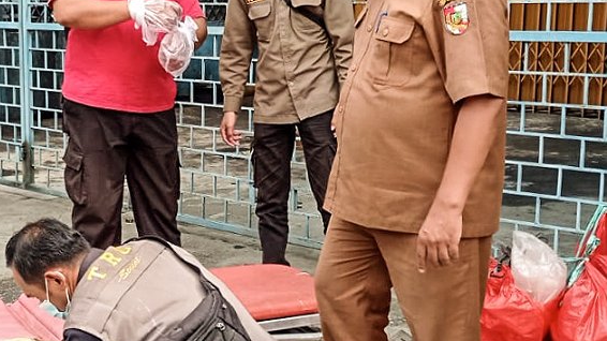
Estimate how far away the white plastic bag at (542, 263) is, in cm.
348.2
